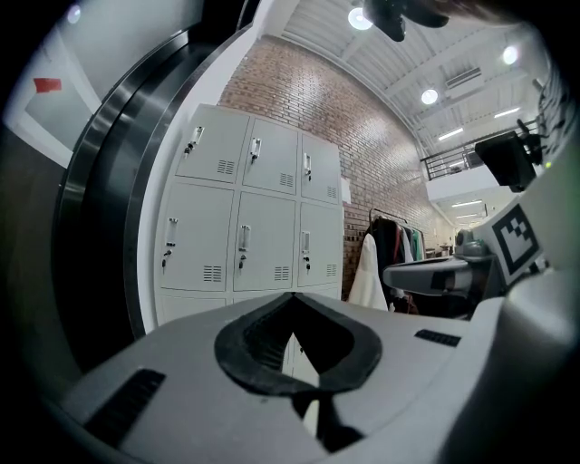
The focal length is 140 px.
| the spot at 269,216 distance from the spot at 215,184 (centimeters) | 26.6 |
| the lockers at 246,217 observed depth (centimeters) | 55.0 |
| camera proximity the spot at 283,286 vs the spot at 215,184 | spot at 215,184 |
